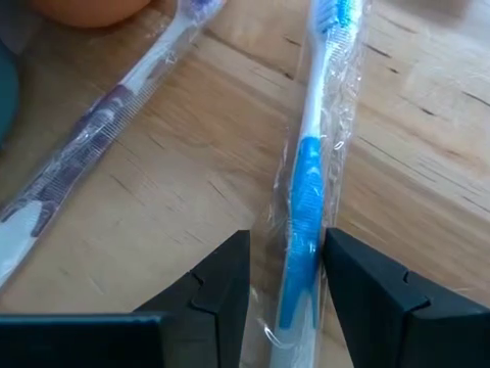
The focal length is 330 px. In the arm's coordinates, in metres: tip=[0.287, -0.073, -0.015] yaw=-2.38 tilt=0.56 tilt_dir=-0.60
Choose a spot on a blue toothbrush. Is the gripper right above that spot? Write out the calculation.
Blue toothbrush: pixel (308, 177)
Spot straight below the gripper: (294, 240)
Gap right in the image ≈ 0.005 m
Gap up in the image ≈ 0.020 m
Image right, in the arm's axes = (cos(yaw), sin(yaw)) = (cos(-2.38), sin(-2.38)) = (-0.724, -0.690)
Image up, in the arm's axes = (-sin(yaw), cos(yaw)) = (0.690, -0.724)
Move = gap right × image right + gap up × image up = 0.005 × (-0.724, -0.690) + 0.020 × (0.690, -0.724) = (0.010, -0.018) m
Target = tip + move = (0.287, -0.073) + (0.010, -0.018) = (0.297, -0.091) m
Distance to move = √(0.010² + (-0.018)²) = 0.021 m
Lined up (within 0.02 m)? 0.021 ≥ 0.02, so no
